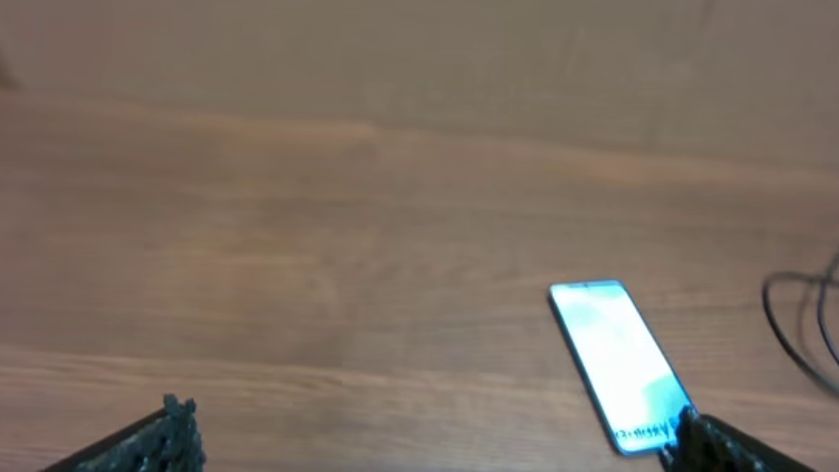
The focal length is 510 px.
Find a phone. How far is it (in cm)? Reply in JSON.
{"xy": [638, 395], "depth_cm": 38.4}
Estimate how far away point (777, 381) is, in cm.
41.8
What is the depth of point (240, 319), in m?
0.40
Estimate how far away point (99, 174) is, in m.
0.51
